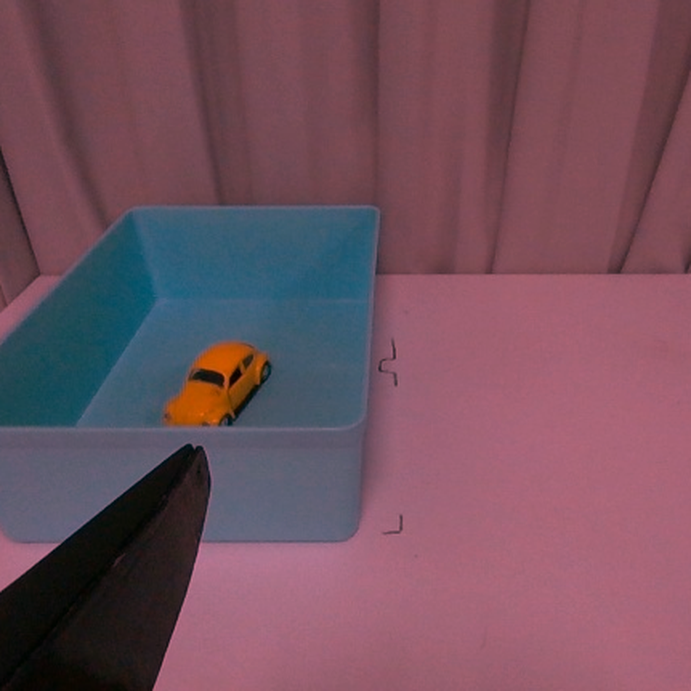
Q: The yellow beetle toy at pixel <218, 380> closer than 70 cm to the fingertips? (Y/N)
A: Y
